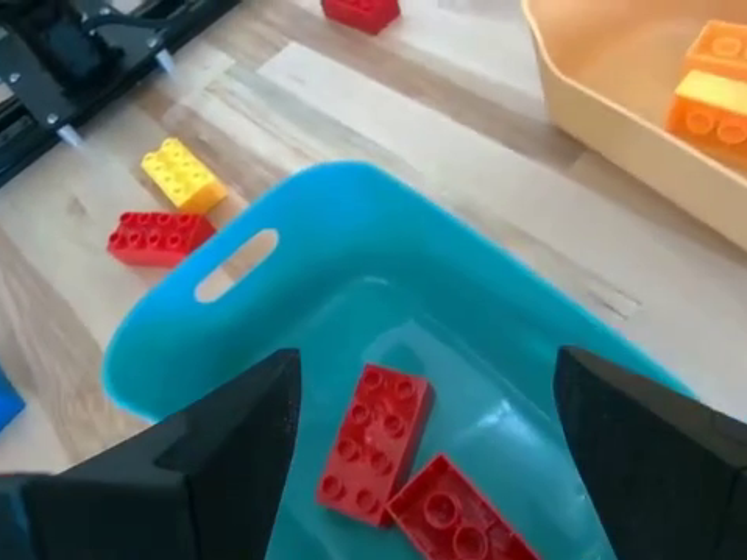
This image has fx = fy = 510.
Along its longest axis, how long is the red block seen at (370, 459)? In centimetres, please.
about 6.2 centimetres
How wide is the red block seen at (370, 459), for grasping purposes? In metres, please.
about 0.034 metres
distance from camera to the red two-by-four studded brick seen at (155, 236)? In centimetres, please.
about 32.1 centimetres
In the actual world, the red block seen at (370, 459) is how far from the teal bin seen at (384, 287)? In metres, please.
about 0.094 metres
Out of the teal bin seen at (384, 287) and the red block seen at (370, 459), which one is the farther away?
the teal bin
